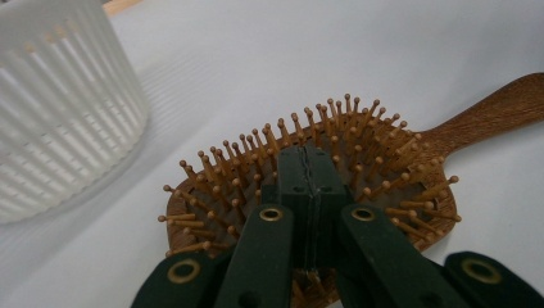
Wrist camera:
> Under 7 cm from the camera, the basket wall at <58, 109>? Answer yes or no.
No
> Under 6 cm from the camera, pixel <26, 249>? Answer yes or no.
No
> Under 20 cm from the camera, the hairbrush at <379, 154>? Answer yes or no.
Yes
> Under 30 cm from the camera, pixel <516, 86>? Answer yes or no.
Yes
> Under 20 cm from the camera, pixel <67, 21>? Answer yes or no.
Yes
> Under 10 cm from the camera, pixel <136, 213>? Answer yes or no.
No
